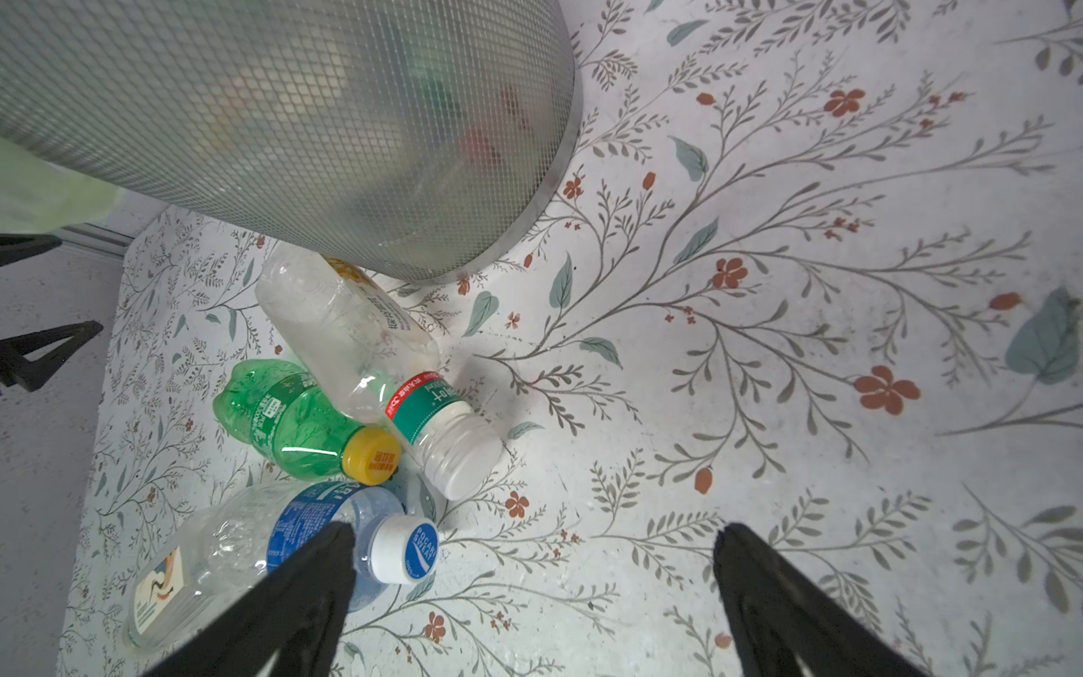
For the white label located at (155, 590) to get to the yellow cap located at (374, 452), it must be dragged across the image to the right.
Left/right direction to push the white label to the white cap located at (404, 553): right.
To be in the horizontal centre of the wrist-camera image, the green bottle would need to be nudged to the right.
Considering only the image's vertical axis, the way the yellow cap located at (374, 452) lies from the white label is up.
